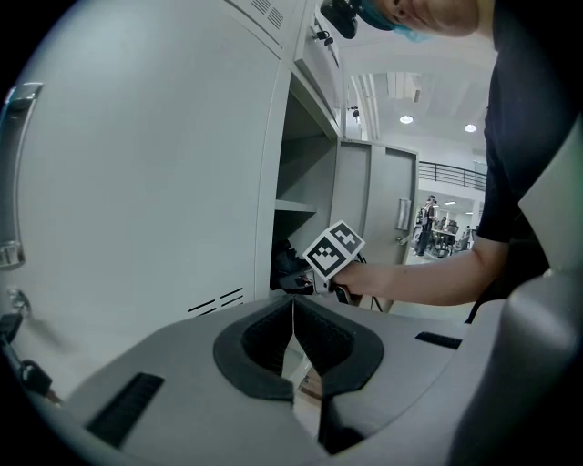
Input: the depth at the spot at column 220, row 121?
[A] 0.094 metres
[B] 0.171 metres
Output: A
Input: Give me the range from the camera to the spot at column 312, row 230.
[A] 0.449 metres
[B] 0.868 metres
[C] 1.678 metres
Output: A
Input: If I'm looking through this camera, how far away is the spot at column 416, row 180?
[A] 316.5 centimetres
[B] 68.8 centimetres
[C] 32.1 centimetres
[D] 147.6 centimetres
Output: C
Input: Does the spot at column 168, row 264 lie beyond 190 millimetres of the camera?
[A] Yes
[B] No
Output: B
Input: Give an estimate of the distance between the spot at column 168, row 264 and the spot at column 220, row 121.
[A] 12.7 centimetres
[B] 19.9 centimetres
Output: A
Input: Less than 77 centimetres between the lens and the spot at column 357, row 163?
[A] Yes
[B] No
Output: A
